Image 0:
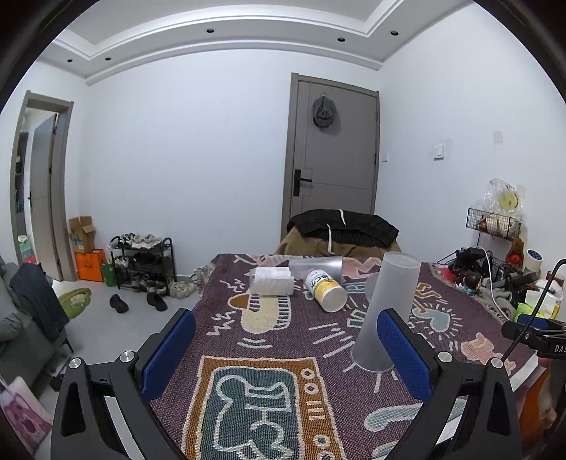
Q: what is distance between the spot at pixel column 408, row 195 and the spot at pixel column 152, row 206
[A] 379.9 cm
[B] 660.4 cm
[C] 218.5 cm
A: C
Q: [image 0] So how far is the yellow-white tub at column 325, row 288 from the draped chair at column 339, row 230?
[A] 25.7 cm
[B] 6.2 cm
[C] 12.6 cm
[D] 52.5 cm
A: D
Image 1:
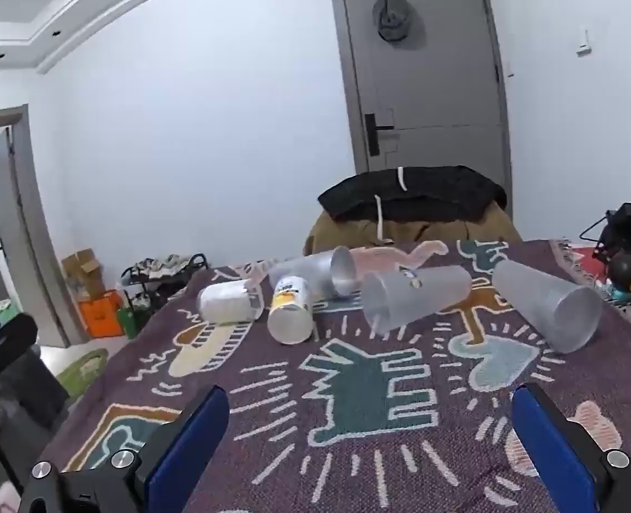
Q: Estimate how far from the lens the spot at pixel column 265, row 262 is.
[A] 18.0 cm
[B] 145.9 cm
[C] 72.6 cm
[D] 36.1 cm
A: C
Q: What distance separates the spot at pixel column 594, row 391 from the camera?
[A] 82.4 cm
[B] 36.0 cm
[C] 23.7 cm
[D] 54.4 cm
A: C
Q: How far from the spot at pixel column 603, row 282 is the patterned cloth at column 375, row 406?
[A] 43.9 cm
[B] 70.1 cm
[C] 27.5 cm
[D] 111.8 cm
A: A
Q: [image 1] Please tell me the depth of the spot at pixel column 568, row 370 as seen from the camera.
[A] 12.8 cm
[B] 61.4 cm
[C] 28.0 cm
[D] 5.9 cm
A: C
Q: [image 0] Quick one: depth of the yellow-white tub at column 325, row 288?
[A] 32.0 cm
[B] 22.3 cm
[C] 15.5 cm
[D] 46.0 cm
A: D
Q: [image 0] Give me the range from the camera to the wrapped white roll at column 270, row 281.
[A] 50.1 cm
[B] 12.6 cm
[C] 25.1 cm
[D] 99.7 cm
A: A
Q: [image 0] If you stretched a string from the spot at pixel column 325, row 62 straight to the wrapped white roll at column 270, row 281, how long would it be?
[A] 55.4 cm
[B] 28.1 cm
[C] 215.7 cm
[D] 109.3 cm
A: C
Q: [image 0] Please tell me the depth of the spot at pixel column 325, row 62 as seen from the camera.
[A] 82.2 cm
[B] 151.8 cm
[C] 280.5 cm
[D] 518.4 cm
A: B
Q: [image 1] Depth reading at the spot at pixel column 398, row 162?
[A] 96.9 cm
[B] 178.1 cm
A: B
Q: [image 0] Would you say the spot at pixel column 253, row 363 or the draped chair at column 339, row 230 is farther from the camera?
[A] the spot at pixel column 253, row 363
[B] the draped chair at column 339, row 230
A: B
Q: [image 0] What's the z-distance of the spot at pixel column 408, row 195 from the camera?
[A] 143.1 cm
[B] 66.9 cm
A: A
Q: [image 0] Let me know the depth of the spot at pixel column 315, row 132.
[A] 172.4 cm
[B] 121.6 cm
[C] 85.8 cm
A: A
